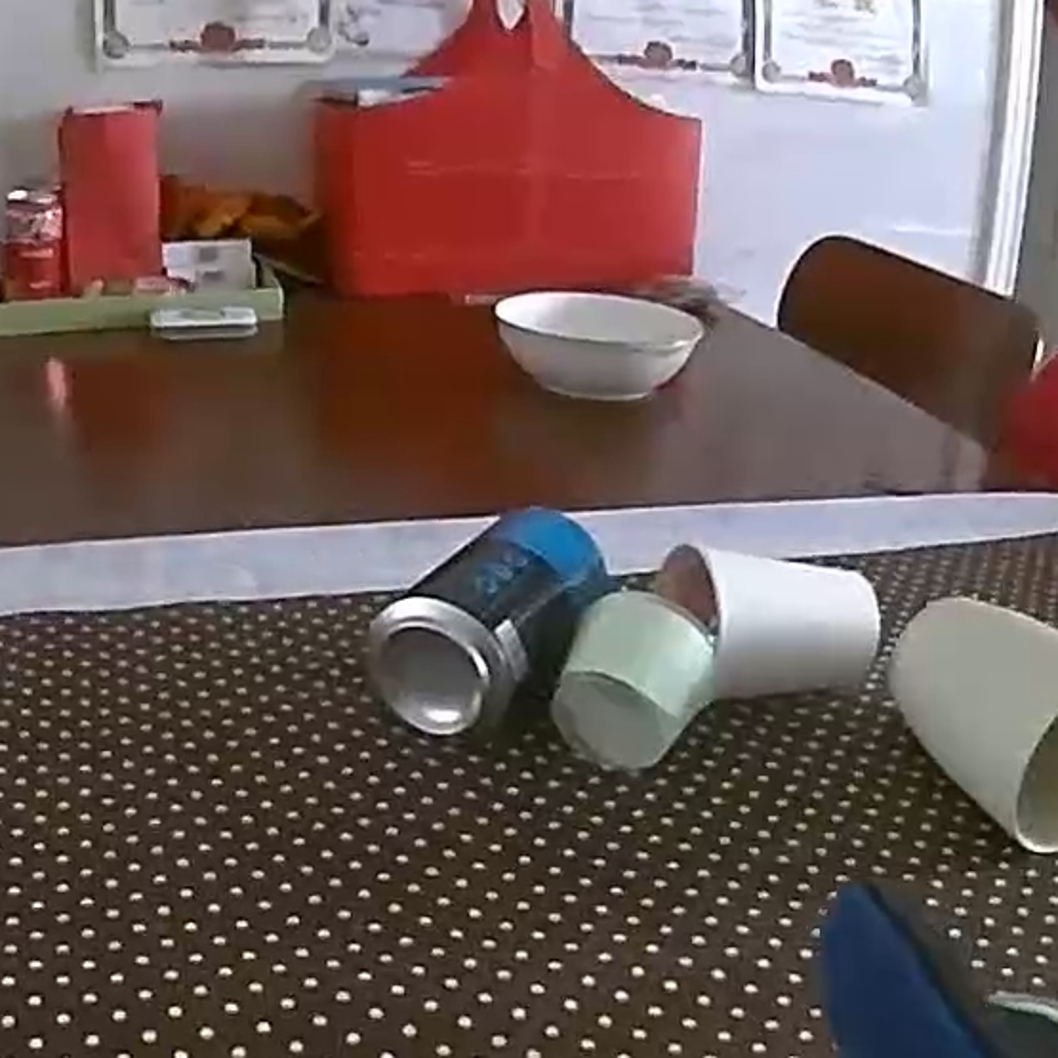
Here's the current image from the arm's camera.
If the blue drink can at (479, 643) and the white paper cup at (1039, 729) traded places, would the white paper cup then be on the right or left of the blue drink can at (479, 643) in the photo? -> left
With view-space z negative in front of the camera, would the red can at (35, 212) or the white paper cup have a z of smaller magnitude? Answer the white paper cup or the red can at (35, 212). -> the white paper cup
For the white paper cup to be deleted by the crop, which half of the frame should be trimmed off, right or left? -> right
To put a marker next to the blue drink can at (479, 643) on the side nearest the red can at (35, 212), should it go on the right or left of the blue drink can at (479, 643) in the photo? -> left
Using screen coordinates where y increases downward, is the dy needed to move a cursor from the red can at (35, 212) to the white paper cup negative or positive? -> positive
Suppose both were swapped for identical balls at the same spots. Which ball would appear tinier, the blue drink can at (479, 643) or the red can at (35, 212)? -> the red can
